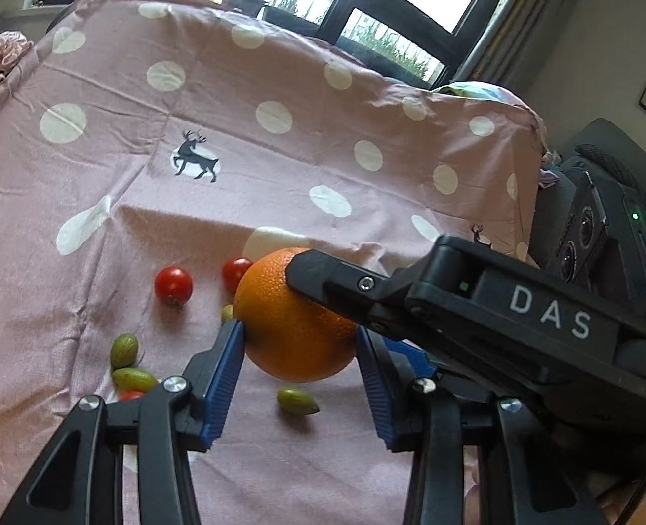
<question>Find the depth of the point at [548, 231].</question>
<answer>It's roughly 0.676 m from the lens.</answer>
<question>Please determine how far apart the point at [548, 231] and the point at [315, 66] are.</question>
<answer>Roughly 0.734 m in a straight line.</answer>
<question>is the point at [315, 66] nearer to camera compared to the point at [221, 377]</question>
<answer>no</answer>
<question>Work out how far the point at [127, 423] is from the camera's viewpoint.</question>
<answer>0.060 m or so.</answer>
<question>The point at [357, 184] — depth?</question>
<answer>Somewhere near 0.503 m.</answer>
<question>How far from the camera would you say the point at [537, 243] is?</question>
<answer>Somewhere near 0.675 m.</answer>
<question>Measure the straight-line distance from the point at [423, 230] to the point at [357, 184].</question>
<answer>About 0.139 m, straight-line.</answer>
